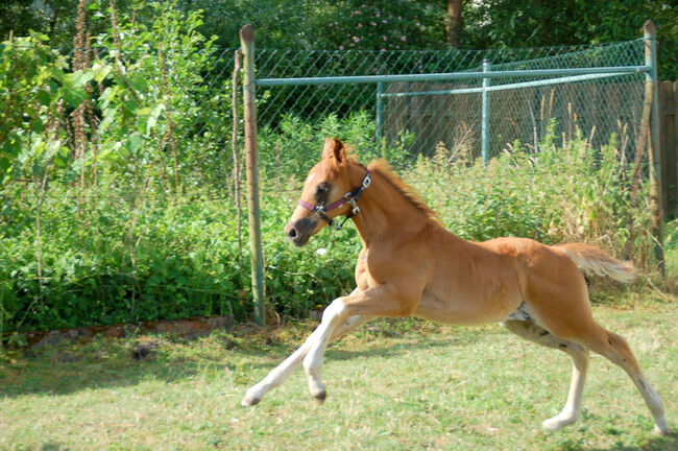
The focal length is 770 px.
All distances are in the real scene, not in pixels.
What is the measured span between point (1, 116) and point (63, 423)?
2.78 metres

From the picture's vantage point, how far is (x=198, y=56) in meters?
9.02

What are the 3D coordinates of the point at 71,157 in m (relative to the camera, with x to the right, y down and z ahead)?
(-2.68, -0.68, 7.70)

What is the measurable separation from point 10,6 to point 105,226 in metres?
9.66

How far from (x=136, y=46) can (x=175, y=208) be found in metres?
2.51

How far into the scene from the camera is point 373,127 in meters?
9.57

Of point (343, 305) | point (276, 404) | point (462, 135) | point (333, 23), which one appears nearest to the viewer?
point (343, 305)

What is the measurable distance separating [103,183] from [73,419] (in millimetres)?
2985

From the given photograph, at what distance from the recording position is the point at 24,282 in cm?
641

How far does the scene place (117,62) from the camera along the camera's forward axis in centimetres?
679

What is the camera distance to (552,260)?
4.93m

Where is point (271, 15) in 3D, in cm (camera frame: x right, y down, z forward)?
(-134, -419, 1533)

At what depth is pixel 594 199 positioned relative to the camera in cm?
844

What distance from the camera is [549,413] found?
5121 millimetres

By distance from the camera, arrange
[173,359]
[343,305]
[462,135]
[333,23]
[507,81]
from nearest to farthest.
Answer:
[343,305] < [173,359] < [462,135] < [507,81] < [333,23]

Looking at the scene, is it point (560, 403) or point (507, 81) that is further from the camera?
point (507, 81)

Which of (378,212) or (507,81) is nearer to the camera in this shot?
(378,212)

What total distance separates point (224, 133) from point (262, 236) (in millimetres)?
1725

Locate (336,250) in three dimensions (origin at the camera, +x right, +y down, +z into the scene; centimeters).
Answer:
(-3, 25, 781)

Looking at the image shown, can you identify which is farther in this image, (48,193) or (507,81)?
(507,81)

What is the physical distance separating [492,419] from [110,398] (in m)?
2.62

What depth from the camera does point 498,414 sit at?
16.6 ft

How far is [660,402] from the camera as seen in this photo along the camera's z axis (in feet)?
15.8
